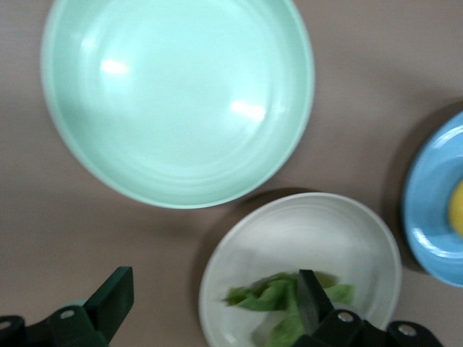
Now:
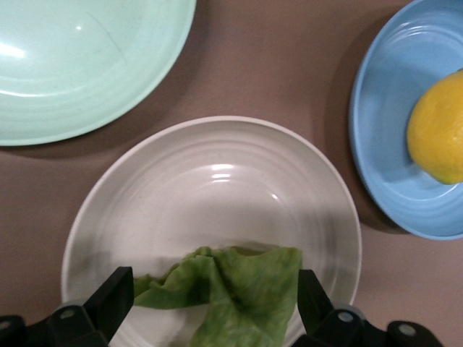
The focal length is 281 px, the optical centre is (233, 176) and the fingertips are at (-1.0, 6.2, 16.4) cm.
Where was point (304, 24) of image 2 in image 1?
[380, 113]
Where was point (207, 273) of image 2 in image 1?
[287, 293]
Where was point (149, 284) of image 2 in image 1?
[246, 295]
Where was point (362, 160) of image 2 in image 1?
[409, 217]
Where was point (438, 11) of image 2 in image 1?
out of view
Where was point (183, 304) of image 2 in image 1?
[267, 309]
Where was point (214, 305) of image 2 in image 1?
[290, 315]
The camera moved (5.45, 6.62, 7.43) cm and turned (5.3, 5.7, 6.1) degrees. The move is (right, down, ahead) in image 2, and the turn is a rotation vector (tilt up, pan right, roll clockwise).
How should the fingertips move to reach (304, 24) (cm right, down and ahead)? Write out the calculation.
Same point in image 1: (380, 113)
Lens distortion: small
Without the rotation = (380, 113) rotated by (-5.3, -5.7, -6.1) degrees = (338, 129)
Shift in y = 129 − 24 = 105 px
Pixels from centre = 129 − 176 = -47 px
Depth = (focal length × move down − pixels from centre × move ahead) ÷ shift = (281 × 6.62 − (-47) × 7.43) ÷ 105 = (1860.22 − (-349.21)) ÷ 105 = 2209.43 ÷ 105 = 21.0 cm
Right of the camera = (x − centre x) × depth ÷ focal length = (304 − 233) × 21.0 ÷ 281 = 5.3 cm
Down from the camera = (y − centre y) × depth ÷ focal length = (24 − 176) × 21.0 ÷ 281 = -11.4 cm
From the fingertips = (right, down, depth) − fingertips = (5.3, -11.4, 21.0) − (-1.0, 6.2, 16.4) = (6.3, -17.6, 4.6) cm
Between the fingers? no
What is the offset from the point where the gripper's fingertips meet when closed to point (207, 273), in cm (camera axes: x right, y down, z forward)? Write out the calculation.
Same point in image 1: (287, 293)
Lens distortion: small
Without the rotation = (287, 293) rotated by (-5.3, -5.7, -6.1) degrees = (274, 317)
Shift in x = 274 − 207 = 67 px
Pixels from centre = 274 − 233 = 41 px
Depth = (focal length × move right − pixels from centre × move ahead) ÷ shift = (281 × 5.45 − 41 × 7.43) ÷ 67 = (1531.45 − 304.63) ÷ 67 = 1226.82 ÷ 67 = 18.3 cm
Right of the camera = (x − centre x) × depth ÷ focal length = (207 − 233) × 18.3 ÷ 281 = -1.7 cm
Down from the camera = (y − centre y) × depth ÷ focal length = (273 − 176) × 18.3 ÷ 281 = 6.3 cm
From the fingertips = (right, down, depth) − fingertips = (-1.7, 6.3, 18.3) − (-1.0, 6.2, 16.4) = (-0.7, 0.1, 1.9) cm
Between the fingers? no
